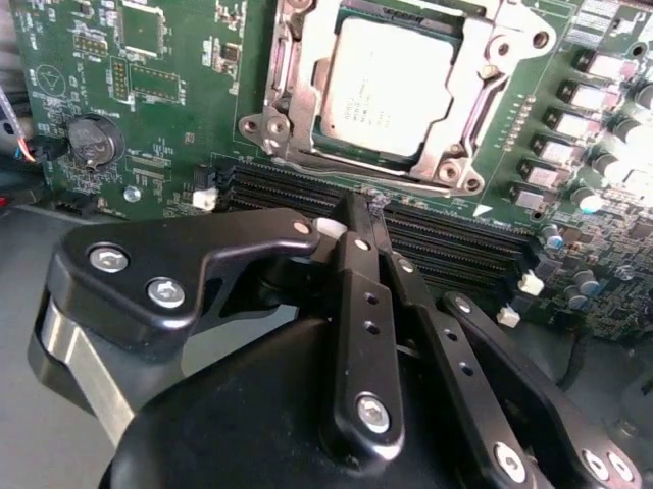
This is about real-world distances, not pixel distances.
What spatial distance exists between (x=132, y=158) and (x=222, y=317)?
0.114 metres

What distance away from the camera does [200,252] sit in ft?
0.276

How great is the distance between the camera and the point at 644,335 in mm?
198

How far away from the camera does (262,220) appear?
0.106 meters

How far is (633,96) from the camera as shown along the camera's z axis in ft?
0.463

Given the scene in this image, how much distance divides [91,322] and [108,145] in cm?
12.8

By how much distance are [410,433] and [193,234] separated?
0.059m

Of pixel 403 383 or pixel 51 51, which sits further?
pixel 51 51

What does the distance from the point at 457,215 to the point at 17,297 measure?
0.180 m

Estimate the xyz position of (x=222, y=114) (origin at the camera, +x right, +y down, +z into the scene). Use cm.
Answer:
(-4.2, -5.2, 16.3)

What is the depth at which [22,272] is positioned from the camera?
0.534 feet

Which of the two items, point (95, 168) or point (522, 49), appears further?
point (95, 168)

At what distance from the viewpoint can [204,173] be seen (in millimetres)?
159

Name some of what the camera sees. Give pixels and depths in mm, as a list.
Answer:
- green motherboard (164, 113): 166 mm

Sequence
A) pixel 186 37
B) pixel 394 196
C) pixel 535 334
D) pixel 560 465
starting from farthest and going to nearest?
pixel 535 334, pixel 394 196, pixel 186 37, pixel 560 465

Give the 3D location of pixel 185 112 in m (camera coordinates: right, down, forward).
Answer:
(-0.057, -0.053, 0.165)

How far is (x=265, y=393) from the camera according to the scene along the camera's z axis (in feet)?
0.219

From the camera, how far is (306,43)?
0.139 m
